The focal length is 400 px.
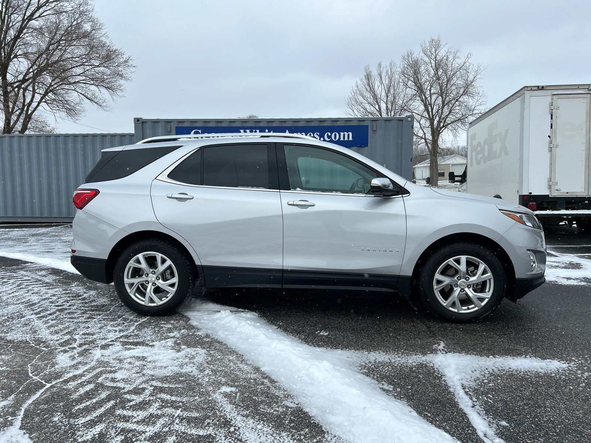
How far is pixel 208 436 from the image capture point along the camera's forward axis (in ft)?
6.70

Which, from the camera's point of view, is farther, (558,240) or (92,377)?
(558,240)

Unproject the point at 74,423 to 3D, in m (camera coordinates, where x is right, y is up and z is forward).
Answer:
(-1.18, -1.08, 2.15)

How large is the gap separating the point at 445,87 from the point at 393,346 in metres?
40.6

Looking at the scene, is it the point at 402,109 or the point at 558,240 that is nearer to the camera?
the point at 558,240

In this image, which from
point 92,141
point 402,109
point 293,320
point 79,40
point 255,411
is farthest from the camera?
point 402,109

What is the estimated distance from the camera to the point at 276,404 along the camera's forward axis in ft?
7.66

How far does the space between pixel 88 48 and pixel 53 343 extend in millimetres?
29490

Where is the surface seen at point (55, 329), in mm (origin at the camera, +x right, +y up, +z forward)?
(-2117, -955, 3523)

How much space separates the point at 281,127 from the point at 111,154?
6.59 metres

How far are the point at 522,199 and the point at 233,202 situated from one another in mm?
7046

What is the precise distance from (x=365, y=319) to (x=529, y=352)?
1368 millimetres

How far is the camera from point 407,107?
134 ft

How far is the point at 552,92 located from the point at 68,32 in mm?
28524

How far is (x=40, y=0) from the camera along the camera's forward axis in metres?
25.4

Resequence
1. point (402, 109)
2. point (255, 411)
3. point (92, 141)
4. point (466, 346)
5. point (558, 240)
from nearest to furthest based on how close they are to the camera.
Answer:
1. point (255, 411)
2. point (466, 346)
3. point (558, 240)
4. point (92, 141)
5. point (402, 109)

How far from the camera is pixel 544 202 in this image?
27.6 feet

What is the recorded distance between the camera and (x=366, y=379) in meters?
2.63

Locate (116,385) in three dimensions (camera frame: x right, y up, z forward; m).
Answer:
(-1.14, -1.04, 2.54)

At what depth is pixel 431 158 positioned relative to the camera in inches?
1576

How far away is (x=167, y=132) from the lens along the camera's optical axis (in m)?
10.3

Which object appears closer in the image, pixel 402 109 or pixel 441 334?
pixel 441 334

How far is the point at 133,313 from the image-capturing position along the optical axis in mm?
3986
